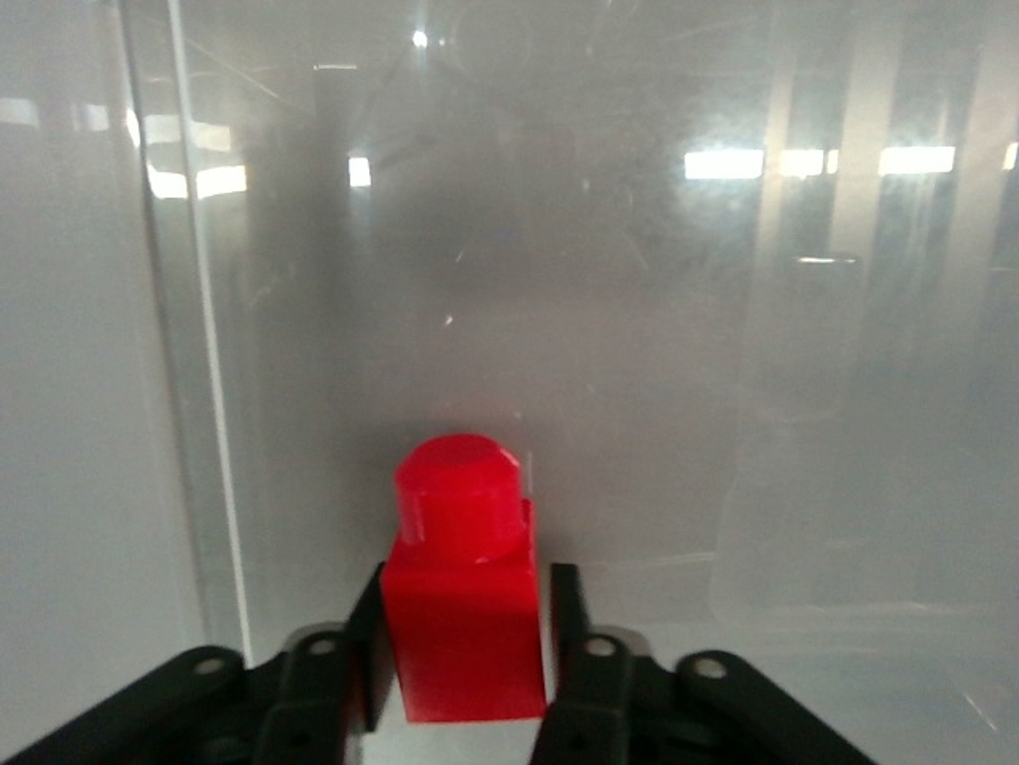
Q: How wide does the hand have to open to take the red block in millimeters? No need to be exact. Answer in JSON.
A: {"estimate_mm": 30}
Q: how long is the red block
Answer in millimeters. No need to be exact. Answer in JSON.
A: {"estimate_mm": 59}
